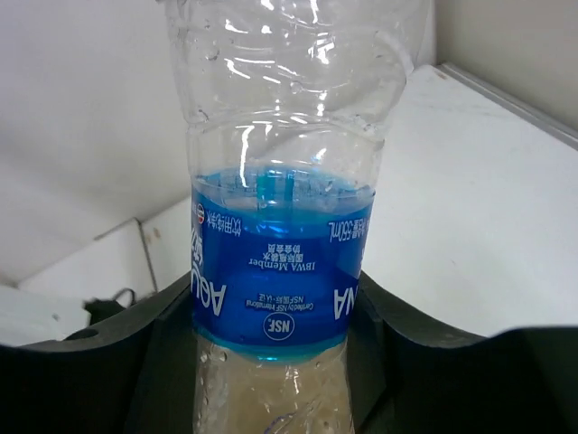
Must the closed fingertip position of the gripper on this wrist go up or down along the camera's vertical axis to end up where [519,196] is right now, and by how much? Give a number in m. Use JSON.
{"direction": "up", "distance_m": 0.053}

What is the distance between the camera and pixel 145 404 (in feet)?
0.24

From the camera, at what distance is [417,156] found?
24.46 inches

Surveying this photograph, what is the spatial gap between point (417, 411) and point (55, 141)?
0.66 metres

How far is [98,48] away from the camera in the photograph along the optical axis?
512 millimetres

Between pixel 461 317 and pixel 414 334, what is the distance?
44.1 centimetres

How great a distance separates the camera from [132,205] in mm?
704

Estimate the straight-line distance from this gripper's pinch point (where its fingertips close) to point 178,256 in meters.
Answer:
0.54

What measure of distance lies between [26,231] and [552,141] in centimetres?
91.7

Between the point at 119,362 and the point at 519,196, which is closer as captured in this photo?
the point at 119,362

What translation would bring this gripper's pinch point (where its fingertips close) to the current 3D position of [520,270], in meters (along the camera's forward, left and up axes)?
(0.316, -0.308, -0.048)

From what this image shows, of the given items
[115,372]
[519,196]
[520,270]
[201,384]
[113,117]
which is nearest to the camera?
[115,372]

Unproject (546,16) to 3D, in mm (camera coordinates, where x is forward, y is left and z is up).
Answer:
(544, -394, 312)

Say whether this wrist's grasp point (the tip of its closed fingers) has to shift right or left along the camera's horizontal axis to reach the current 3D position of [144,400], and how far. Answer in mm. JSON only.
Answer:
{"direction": "left", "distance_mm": 25}

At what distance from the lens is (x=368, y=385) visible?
0.09m

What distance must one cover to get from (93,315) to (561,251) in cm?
60.6

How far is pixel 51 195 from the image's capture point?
0.62 meters

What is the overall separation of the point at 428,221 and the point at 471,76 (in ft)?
1.21

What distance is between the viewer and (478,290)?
466 millimetres

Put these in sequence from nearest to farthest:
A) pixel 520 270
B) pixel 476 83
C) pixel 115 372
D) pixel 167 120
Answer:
pixel 115 372 < pixel 520 270 < pixel 167 120 < pixel 476 83

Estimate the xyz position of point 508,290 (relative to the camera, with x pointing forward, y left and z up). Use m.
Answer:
(0.456, -0.281, -0.092)

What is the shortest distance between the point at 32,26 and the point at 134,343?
57.2 centimetres

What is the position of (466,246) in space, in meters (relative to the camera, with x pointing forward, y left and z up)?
(0.505, -0.250, -0.038)

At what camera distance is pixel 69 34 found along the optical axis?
0.49 meters

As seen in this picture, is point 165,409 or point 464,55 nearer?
point 165,409

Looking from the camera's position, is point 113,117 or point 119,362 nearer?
point 119,362

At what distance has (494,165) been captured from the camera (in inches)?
22.40
